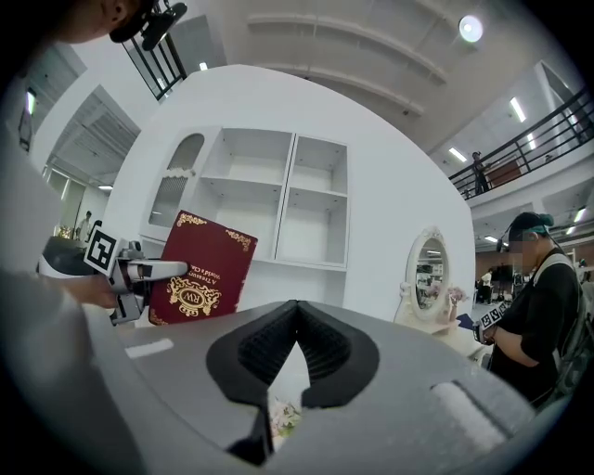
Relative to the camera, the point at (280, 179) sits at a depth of 32.1 inches.
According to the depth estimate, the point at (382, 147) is 37.6 inches from the camera.
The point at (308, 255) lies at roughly 29.8 inches from the camera.
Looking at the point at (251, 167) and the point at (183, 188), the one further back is the point at (251, 167).
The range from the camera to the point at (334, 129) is 36.4 inches.
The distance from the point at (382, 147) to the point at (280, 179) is 35.9 inches.
